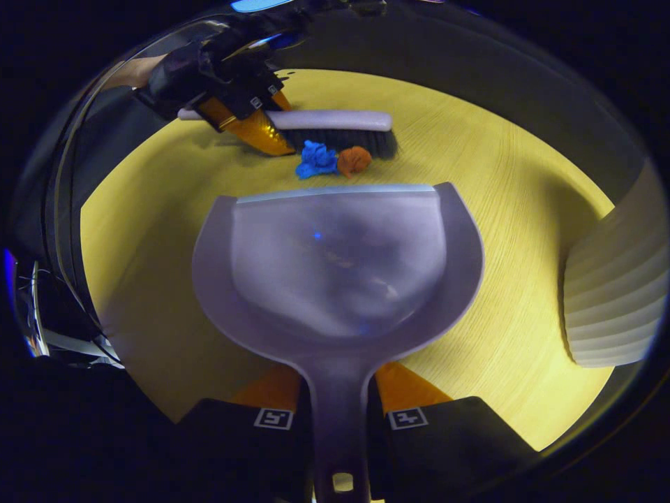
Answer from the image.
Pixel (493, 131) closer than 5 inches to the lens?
no
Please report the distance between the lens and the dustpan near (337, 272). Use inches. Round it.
6 inches
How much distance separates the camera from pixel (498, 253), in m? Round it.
0.16 metres
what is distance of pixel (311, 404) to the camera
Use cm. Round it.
8 centimetres
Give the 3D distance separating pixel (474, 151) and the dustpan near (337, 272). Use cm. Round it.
25 centimetres
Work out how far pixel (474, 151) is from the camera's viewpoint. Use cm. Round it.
22 centimetres
